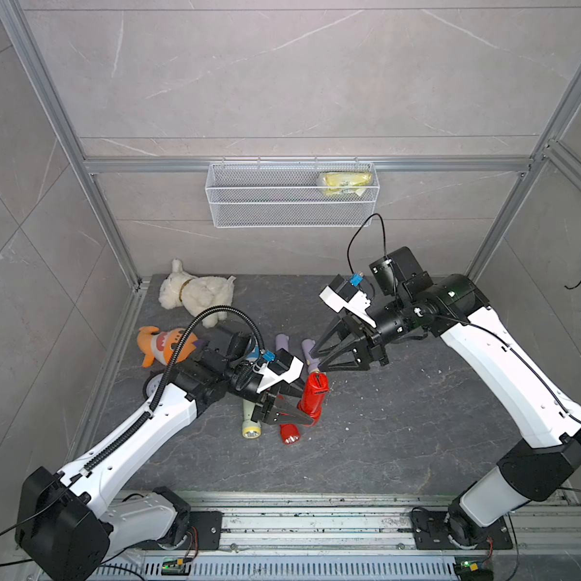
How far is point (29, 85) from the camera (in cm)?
77.3
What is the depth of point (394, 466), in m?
0.836
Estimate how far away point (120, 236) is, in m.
1.124
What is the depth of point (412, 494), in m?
0.800
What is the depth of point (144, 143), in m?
0.909
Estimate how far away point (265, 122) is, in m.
0.868
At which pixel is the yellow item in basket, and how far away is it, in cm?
(337, 182), 86.4 cm
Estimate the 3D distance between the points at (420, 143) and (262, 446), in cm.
86.6
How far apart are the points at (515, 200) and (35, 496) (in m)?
1.236
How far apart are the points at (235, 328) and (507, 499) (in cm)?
50.1
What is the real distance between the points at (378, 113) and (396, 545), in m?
0.976
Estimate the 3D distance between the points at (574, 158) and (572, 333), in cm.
41.2
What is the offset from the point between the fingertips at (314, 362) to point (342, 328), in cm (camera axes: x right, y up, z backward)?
4.6, 5.3, -1.2
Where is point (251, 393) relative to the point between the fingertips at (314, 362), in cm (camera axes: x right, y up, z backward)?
-10.7, -6.0, -3.9
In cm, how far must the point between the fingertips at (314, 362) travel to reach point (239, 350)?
13.2
